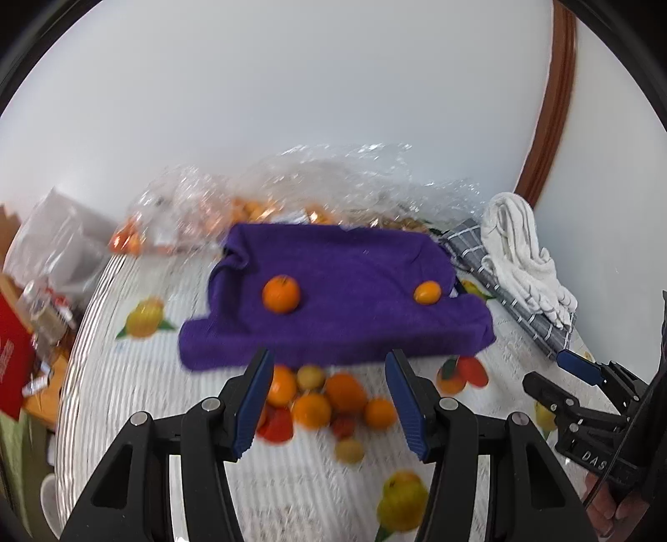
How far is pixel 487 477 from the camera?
6.90 inches

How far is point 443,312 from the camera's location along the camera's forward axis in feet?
1.089

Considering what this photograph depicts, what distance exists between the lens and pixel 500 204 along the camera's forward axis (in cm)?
41.4

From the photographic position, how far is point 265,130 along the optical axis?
0.373 metres

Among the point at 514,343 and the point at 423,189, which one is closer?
the point at 514,343

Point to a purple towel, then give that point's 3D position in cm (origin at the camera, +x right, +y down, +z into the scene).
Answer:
[333, 284], at (0.6, -0.7, 34.4)

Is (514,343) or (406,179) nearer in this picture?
(514,343)

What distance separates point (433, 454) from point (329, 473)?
0.165 m

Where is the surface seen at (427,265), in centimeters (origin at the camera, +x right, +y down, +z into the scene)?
(16.0, -3.9, 39.5)

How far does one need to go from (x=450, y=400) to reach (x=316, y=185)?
39.8 centimetres

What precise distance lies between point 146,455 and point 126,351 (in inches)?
9.92

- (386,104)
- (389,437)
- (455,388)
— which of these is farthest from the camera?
(386,104)

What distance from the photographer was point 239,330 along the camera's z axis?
0.247m

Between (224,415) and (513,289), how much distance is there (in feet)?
1.488

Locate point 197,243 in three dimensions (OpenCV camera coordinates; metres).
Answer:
(-0.188, -0.065, 0.326)

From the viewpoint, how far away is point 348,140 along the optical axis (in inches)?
16.34

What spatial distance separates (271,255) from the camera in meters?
0.365

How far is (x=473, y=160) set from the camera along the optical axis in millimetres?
483

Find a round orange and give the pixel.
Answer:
[281,294]

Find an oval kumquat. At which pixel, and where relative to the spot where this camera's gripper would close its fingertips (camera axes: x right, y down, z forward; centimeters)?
(427, 292), offset (13.1, -3.1, 19.6)
